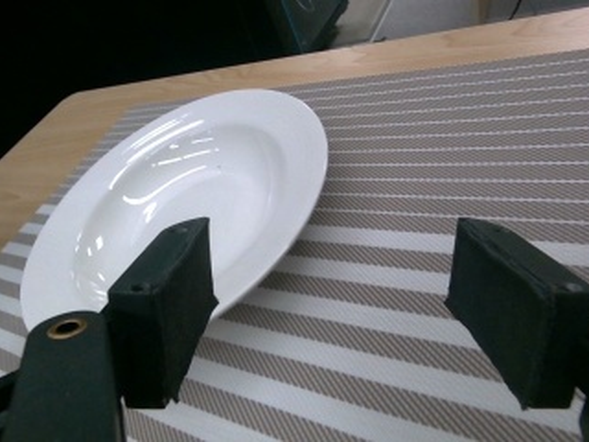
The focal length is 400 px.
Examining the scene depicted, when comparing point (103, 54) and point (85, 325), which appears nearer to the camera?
point (85, 325)

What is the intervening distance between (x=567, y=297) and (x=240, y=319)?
0.570 ft

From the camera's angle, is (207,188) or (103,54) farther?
(103,54)

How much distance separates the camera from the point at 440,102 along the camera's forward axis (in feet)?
0.88

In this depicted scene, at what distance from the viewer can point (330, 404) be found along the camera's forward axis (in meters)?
0.17

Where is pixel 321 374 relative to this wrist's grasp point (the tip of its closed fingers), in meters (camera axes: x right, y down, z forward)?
(0.002, 0.063, 0.068)

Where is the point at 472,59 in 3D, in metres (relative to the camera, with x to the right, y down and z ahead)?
(0.127, -0.115, 0.283)

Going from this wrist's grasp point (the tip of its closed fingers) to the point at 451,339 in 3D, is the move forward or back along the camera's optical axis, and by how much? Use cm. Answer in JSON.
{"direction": "forward", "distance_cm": 5.6}

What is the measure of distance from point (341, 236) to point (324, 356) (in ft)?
0.23

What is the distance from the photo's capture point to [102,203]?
295 mm

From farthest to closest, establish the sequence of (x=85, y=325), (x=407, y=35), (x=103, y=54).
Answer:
(x=407, y=35), (x=103, y=54), (x=85, y=325)

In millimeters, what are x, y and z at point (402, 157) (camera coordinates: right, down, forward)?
(67, -39, 248)

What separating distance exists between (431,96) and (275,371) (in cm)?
20.6

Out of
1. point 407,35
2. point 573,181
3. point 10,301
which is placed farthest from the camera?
point 407,35

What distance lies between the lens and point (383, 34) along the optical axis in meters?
1.63

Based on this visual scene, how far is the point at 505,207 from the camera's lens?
198 millimetres

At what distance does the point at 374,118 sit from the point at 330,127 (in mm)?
33

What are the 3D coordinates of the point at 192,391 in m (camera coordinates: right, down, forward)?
(-0.051, 0.085, 0.200)

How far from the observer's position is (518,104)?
23.9cm

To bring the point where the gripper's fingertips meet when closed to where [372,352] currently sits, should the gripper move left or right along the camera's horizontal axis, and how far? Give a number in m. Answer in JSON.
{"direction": "right", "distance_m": 0.025}

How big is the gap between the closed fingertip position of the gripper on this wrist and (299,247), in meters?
0.12

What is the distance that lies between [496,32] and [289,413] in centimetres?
29.6

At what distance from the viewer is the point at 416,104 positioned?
275 mm

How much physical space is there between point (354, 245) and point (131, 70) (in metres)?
1.31

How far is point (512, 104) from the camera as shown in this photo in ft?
0.79

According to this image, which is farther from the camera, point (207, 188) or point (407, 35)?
point (407, 35)

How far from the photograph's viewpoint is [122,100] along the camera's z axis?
0.49m
